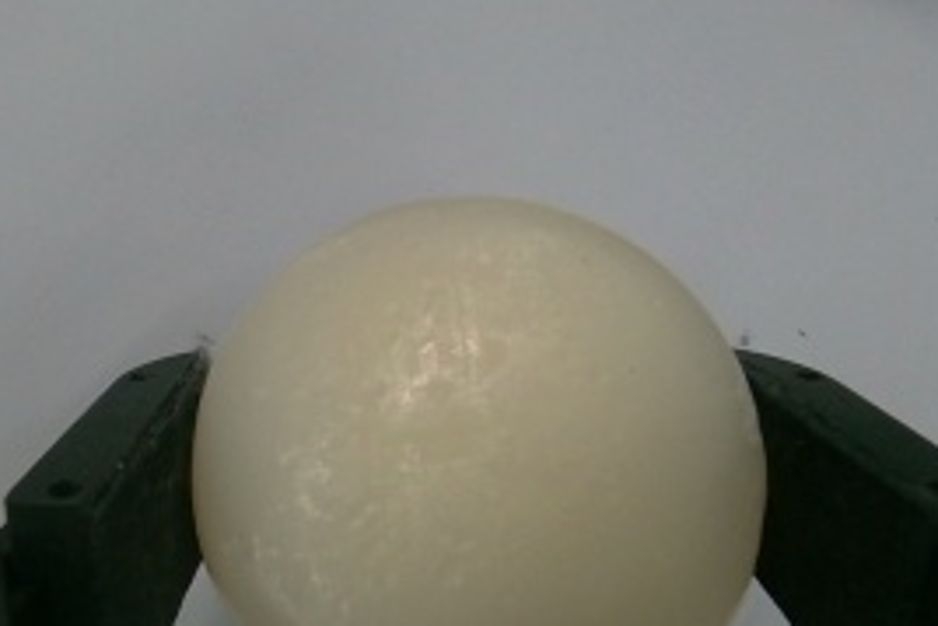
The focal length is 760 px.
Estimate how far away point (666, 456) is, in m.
0.07
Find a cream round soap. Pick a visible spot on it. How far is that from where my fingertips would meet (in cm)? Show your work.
Where the fingertips would meet: pixel (450, 407), depth ≈ 11.4 cm
Cream round soap: pixel (481, 463), depth ≈ 7.2 cm
Ahead = object depth - fingertip depth = 7.2 - 11.4 = -4.2 cm
Right of the fingertips ≈ 0.0 cm
Down from the fingertips ≈ 0.3 cm
Straight-line distance = sqrt(ahead^2 + right^2 + down^2) = sqrt((-4.2)^2 + 0.0^2 + 0.3^2) = 4.2 cm
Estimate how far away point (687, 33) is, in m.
0.18
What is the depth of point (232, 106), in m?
0.17
